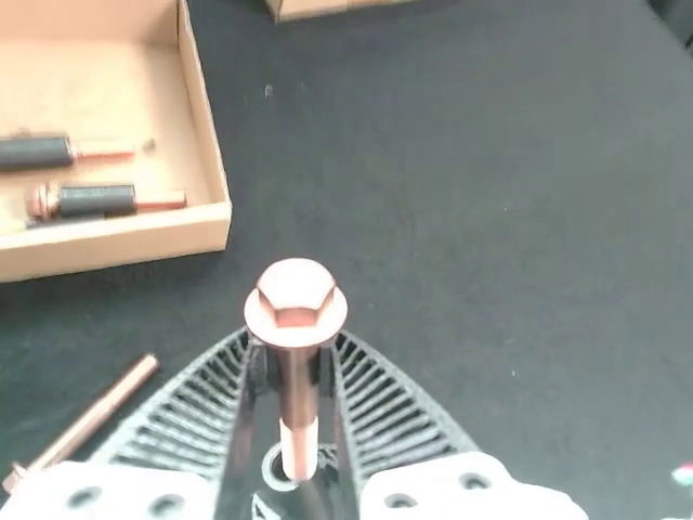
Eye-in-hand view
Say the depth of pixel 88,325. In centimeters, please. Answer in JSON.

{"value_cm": 24.0}

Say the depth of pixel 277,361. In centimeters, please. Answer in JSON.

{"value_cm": 11.4}

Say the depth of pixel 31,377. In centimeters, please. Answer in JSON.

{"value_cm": 22.4}

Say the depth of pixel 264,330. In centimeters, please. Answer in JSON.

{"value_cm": 11.0}

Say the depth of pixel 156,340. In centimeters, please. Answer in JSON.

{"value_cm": 24.3}

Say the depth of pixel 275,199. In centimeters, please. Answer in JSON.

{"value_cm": 29.7}

